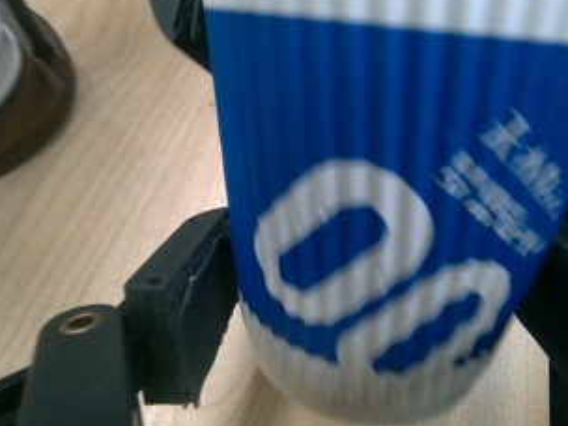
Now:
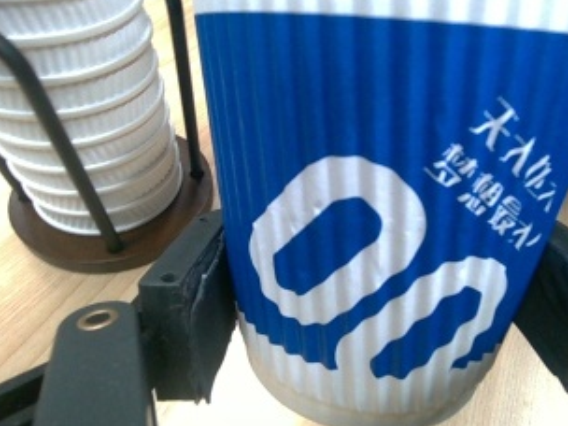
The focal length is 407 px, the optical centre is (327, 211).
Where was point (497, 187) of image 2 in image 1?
moved
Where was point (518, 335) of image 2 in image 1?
hidden
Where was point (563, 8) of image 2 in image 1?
moved
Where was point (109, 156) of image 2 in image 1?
out of view
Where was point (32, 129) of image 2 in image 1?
out of view
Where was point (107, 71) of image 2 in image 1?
out of view
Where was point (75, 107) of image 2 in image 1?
out of view
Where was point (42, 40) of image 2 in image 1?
out of view
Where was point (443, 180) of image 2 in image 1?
moved
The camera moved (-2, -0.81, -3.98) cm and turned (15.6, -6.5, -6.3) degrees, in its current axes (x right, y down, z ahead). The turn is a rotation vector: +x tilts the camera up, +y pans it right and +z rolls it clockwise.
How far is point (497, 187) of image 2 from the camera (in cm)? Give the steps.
In image 1: it moved, so can't triangulate
Estimated depth ~ 5.5 cm
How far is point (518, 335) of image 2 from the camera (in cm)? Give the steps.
In image 1: hidden, so can't triangulate
Estimated depth ~ 21.5 cm
